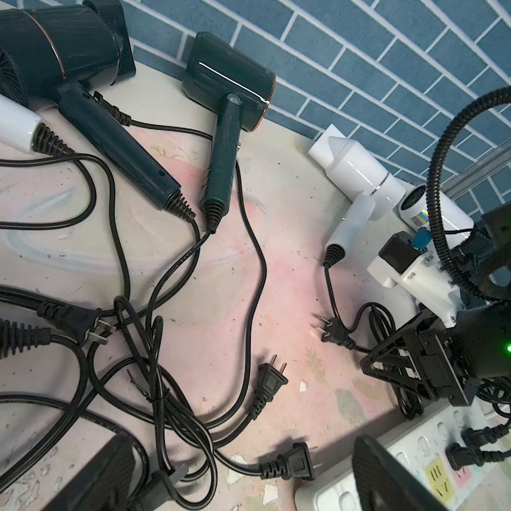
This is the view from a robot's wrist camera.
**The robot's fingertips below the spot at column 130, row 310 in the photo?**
Yes.

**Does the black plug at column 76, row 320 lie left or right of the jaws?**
Left.

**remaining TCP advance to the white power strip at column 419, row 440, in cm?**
12.8 centimeters.

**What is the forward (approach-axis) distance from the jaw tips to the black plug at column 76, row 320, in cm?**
10.7 centimeters.

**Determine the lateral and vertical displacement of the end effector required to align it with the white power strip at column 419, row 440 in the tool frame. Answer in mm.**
Right: 181 millimeters; down: 188 millimeters.

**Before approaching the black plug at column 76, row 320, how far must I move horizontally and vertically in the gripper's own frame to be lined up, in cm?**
Left: 12.0 centimeters; down: 3.2 centimeters.

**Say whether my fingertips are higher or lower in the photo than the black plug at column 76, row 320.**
Lower.

